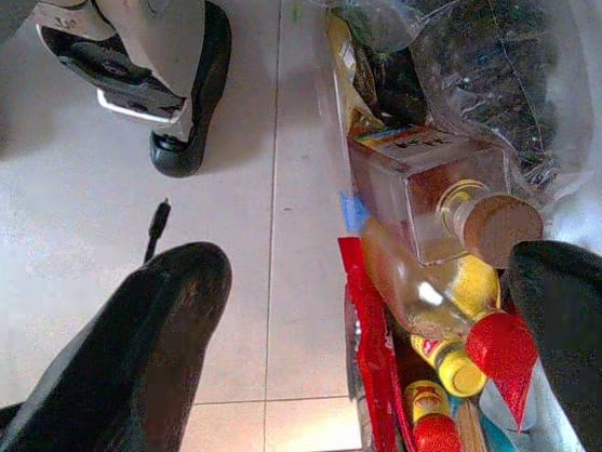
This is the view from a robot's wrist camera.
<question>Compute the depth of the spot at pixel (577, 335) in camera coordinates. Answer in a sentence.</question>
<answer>I'd say 0.077 m.</answer>
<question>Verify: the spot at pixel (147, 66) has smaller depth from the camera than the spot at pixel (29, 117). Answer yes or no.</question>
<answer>yes</answer>
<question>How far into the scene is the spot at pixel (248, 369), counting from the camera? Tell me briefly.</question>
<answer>0.727 m, roughly.</answer>
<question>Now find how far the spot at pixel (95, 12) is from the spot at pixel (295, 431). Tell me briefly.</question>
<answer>approx 0.760 m</answer>
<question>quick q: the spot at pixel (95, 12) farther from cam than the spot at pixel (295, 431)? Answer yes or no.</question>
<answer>no</answer>
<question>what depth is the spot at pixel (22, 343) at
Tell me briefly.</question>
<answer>Roughly 0.673 m from the viewpoint.</answer>
